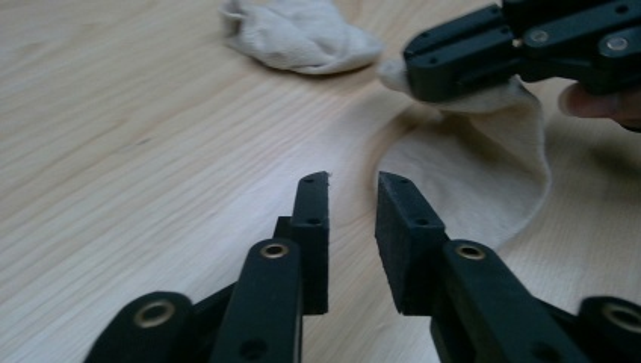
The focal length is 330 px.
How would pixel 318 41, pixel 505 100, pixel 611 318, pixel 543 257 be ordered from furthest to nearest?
1. pixel 318 41
2. pixel 543 257
3. pixel 505 100
4. pixel 611 318

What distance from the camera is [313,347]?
131 mm

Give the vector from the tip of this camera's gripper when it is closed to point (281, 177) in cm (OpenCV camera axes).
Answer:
(-3.0, -1.0, 6.1)

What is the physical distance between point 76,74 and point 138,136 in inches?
2.69

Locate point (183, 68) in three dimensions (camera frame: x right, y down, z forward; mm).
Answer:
(-90, -74, 214)

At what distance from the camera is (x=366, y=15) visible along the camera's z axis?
0.27m

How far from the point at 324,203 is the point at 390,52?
200mm

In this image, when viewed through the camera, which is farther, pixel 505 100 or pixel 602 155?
pixel 602 155

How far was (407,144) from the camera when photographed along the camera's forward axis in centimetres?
19.2

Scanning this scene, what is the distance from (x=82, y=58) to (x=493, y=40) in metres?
0.24

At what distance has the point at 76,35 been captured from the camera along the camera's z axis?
22.1cm

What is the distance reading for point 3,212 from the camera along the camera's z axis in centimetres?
14.8

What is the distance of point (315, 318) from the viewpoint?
0.14 m

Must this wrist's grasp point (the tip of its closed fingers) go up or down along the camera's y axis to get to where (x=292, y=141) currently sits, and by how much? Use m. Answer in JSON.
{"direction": "up", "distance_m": 0.031}

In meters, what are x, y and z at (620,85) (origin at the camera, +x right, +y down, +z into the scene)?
(0.107, -0.034, 0.116)

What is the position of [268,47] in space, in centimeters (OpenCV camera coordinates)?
(-3.4, -8.6, 21.0)

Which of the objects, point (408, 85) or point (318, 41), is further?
point (318, 41)

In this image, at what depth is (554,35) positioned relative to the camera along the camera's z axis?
11.8cm

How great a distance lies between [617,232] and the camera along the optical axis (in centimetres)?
17.9

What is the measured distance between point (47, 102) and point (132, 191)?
0.279ft

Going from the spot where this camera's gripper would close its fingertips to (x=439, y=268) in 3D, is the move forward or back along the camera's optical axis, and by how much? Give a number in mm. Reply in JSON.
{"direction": "back", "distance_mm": 42}

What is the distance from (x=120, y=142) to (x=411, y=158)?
0.525ft

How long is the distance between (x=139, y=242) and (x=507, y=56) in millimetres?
174

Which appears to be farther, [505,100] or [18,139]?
[18,139]

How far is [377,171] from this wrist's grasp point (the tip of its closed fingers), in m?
0.07

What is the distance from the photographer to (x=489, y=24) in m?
0.14

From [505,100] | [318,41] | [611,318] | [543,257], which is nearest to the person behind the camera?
[611,318]
